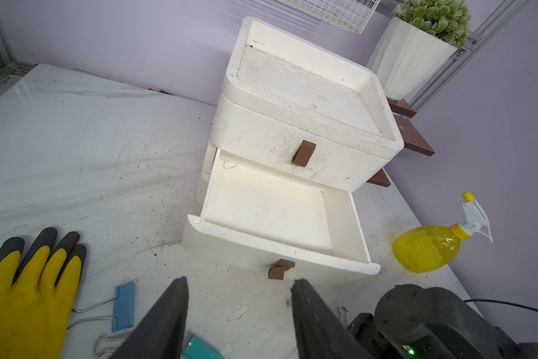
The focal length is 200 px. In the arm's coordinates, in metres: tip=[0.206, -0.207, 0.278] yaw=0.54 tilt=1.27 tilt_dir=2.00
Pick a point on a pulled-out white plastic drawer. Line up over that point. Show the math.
Pulled-out white plastic drawer: pixel (256, 251)
Where the gripper would land: (177, 355)
Error right in the picture ≈ 0.060 m
Error up in the picture ≈ 0.082 m
Picture right, in the arm's axes = (cos(yaw), sin(yaw)) = (cos(0.54), sin(0.54)) = (0.858, 0.514)
Picture up, in the arm's axes = (-sin(yaw), cos(yaw)) = (-0.514, 0.858)
Move = error right × picture right + error up × picture up = 0.060 × (0.858, 0.514) + 0.082 × (-0.514, 0.858) = (0.009, 0.101) m
Goal = tip + move = (0.206, -0.207) + (0.009, 0.101) = (0.215, -0.106) m
Distance to move = √(0.009² + 0.101²) = 0.101 m
Lined up before moving (within 0.02 m)? 0.101 ≥ 0.02, so no
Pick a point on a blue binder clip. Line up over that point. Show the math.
Blue binder clip: pixel (124, 307)
Where the gripper would land: (177, 355)
Error right in the picture ≈ -0.081 m
Error up in the picture ≈ 0.045 m
Picture right, in the arm's axes = (cos(yaw), sin(yaw)) = (cos(0.54), sin(0.54)) = (0.858, 0.514)
Picture up, in the arm's axes = (-sin(yaw), cos(yaw)) = (-0.514, 0.858)
Move = error right × picture right + error up × picture up = -0.081 × (0.858, 0.514) + 0.045 × (-0.514, 0.858) = (-0.093, -0.003) m
Goal = tip + move = (0.206, -0.207) + (-0.093, -0.003) = (0.113, -0.210) m
Distance to move = √((-0.093)² + (-0.003)²) = 0.093 m
Lined up before moving (within 0.02 m)? 0.093 ≥ 0.02, so no
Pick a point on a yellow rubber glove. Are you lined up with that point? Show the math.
Yellow rubber glove: pixel (20, 297)
Where the gripper would land: (177, 355)
Error right in the picture ≈ -0.193 m
Error up in the picture ≈ 0.042 m
Picture right, in the arm's axes = (cos(yaw), sin(yaw)) = (cos(0.54), sin(0.54)) = (0.858, 0.514)
Picture up, in the arm's axes = (-sin(yaw), cos(yaw)) = (-0.514, 0.858)
Move = error right × picture right + error up × picture up = -0.193 × (0.858, 0.514) + 0.042 × (-0.514, 0.858) = (-0.187, -0.063) m
Goal = tip + move = (0.206, -0.207) + (-0.187, -0.063) = (0.019, -0.270) m
Distance to move = √((-0.187)² + (-0.063)²) = 0.197 m
Lined up (within 0.02 m)? 0.197 ≥ 0.02, so no
